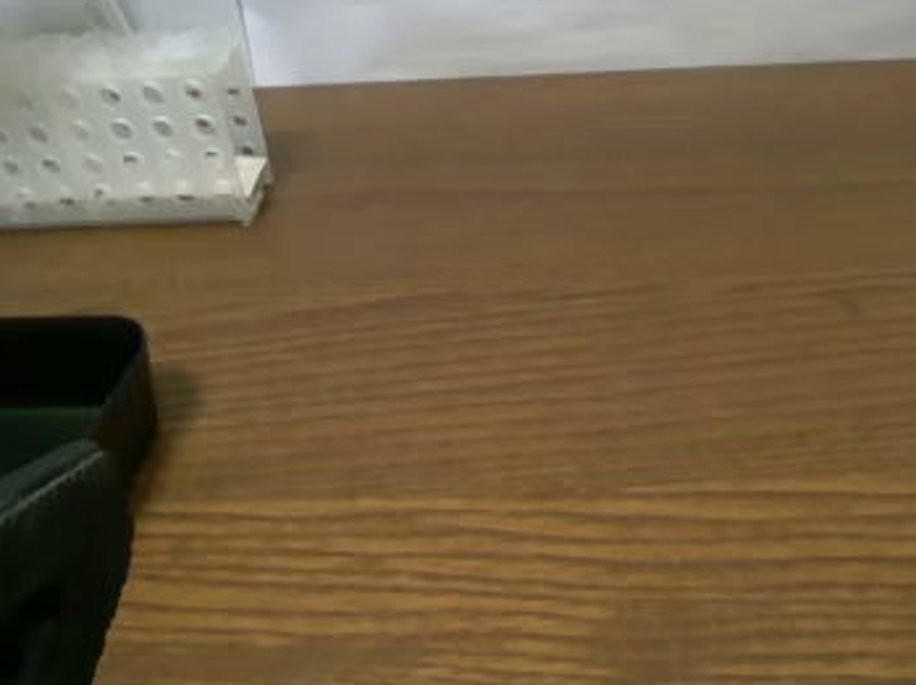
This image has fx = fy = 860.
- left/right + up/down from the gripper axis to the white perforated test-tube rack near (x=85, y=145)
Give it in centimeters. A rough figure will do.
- left 25 cm / down 10 cm
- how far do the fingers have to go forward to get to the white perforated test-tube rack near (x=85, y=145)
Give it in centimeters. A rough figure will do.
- approx. 34 cm
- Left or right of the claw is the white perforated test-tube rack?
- left
